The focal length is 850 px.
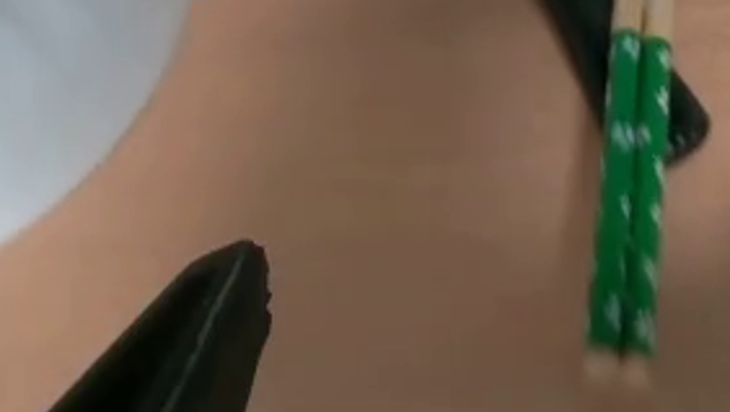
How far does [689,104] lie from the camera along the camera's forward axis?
0.194 meters

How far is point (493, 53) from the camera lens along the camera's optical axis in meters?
0.222

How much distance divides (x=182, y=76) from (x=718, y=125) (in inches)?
5.49

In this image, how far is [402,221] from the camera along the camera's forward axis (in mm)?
207

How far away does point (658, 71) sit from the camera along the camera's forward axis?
0.195 m

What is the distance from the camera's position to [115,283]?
0.217m

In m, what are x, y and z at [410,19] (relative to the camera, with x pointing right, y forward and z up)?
(0.013, 0.232, 0.049)

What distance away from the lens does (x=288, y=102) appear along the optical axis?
23.1 cm

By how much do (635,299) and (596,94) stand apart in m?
0.058

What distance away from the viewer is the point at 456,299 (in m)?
0.194

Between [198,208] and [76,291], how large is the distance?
35 mm

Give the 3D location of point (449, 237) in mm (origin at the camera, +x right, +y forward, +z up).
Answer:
(20, 202, -8)

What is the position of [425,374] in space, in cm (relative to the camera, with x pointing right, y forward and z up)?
(1.4, 18.9, -3.8)

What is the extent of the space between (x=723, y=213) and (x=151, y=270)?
138mm

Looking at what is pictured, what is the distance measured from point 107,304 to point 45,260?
21mm

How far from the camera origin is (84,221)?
0.226 m

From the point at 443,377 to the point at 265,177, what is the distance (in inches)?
2.77

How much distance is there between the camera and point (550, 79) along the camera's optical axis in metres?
0.215
